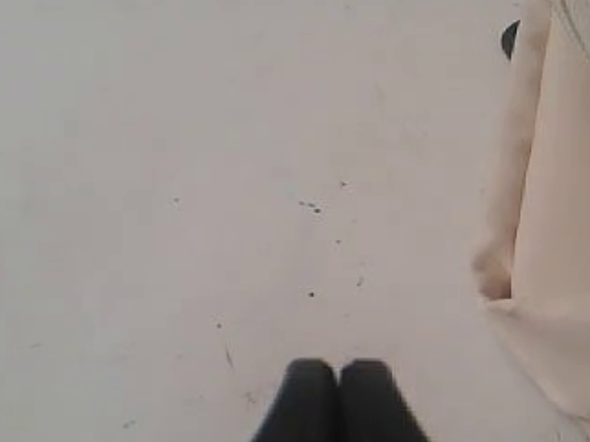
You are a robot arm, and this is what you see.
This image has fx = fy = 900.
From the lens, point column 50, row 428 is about two hundred sixty-nine millimetres away.
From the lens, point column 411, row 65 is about three hundred seventy-six millimetres away.
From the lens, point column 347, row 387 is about one hundred seven millimetres away.
